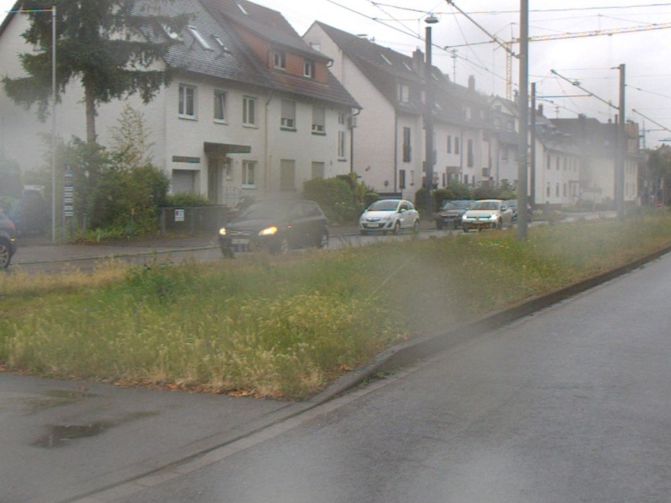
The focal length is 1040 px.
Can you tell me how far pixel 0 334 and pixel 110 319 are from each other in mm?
990

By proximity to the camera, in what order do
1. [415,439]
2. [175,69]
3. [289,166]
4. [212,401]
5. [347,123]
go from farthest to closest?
[347,123] > [289,166] > [175,69] > [212,401] > [415,439]

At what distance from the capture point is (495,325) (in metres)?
12.1

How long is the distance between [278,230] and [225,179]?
791 inches

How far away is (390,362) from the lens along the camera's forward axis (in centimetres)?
876

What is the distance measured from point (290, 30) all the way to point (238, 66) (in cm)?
1379

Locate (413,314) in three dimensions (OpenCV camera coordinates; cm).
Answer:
(77, 59, 1044)

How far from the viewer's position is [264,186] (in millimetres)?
50464

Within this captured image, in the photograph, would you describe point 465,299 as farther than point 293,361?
Yes

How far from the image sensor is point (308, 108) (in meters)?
55.1

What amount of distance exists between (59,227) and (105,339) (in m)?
27.2

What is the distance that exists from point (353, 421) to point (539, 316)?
6529mm

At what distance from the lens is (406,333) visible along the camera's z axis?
10.1 m

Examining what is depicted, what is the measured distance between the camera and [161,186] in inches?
1595

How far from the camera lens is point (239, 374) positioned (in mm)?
8090

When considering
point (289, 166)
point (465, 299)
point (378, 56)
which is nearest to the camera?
point (465, 299)

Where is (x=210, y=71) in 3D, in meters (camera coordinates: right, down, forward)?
(-5.44, -7.44, 44.78)

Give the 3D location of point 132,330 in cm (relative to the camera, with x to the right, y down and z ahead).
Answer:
(-177, 65, 902)

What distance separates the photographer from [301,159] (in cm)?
5446

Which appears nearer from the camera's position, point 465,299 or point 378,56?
point 465,299

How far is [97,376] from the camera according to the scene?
27.5 ft

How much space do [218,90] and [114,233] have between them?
13.8m

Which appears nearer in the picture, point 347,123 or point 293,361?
point 293,361
